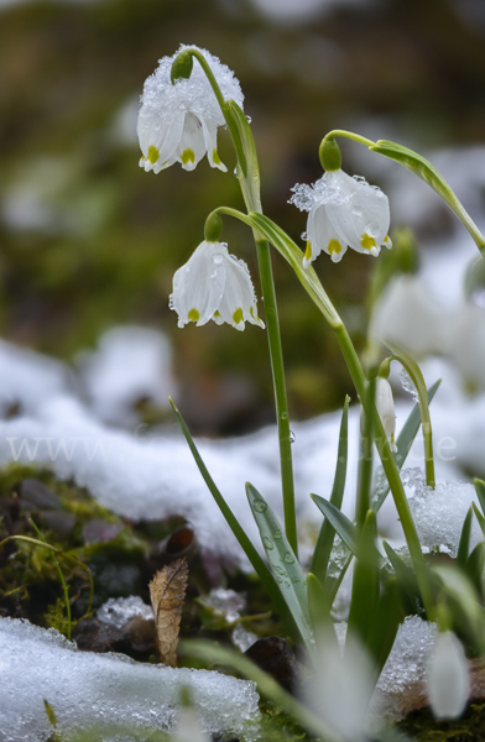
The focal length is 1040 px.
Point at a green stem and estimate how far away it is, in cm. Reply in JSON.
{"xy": [267, 287], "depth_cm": 22.7}
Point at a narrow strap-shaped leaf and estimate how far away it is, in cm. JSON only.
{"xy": [239, 532], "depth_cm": 22.8}
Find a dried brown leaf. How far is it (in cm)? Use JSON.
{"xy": [168, 607], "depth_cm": 22.9}
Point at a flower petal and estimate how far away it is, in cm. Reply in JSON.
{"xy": [448, 678], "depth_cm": 17.2}
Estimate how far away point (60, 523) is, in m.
0.270
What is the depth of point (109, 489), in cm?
29.7
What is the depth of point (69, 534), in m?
0.269
